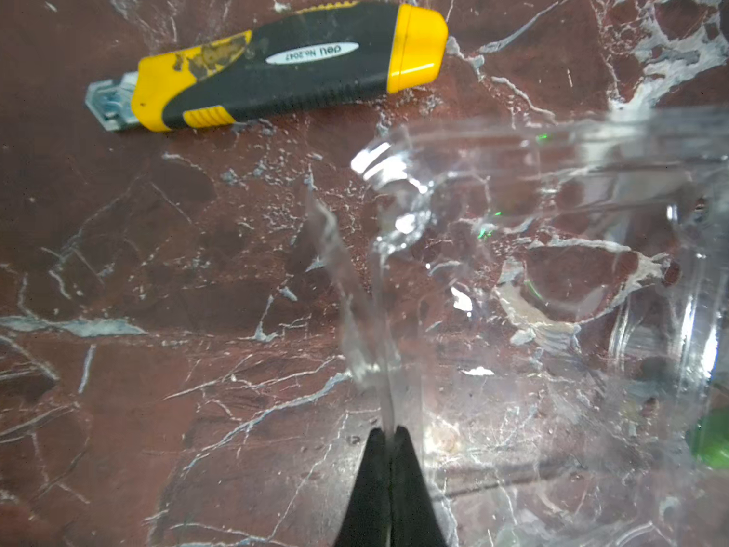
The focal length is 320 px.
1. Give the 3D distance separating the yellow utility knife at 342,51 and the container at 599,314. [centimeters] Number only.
16.8
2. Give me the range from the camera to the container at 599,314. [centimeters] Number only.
16.5
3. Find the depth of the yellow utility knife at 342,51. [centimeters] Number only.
13.3
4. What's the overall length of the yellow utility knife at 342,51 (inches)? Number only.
6.3
